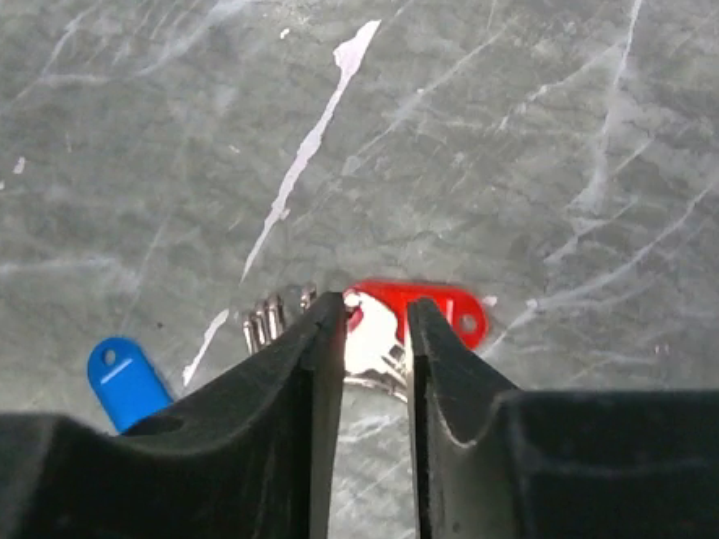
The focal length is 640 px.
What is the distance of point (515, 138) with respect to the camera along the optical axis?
8.03 inches

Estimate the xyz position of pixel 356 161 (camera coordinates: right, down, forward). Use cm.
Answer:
(-0.1, -3.7, 21.7)

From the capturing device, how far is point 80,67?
243 mm

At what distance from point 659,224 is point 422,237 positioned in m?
0.075

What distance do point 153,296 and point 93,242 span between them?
0.032 metres

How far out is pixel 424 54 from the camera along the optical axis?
8.33 inches

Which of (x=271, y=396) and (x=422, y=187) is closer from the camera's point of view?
(x=271, y=396)

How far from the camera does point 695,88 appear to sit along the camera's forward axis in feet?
0.625

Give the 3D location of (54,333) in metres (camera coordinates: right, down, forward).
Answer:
(-0.113, 0.023, 0.244)

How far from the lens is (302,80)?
222mm

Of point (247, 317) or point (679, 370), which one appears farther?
point (247, 317)

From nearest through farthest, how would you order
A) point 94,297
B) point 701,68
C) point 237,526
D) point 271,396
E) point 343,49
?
point 237,526
point 271,396
point 701,68
point 343,49
point 94,297

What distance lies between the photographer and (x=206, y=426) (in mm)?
77

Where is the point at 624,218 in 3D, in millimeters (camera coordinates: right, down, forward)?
(83, -16, 196)

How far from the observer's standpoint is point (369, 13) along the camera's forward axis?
216 mm

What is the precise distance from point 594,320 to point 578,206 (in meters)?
0.036

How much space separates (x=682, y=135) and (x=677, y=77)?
0.062 feet

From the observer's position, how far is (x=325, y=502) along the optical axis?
132 millimetres

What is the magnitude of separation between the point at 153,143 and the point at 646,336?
18.2 cm

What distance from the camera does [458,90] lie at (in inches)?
8.21

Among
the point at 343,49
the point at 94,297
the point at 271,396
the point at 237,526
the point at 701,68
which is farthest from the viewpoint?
the point at 94,297
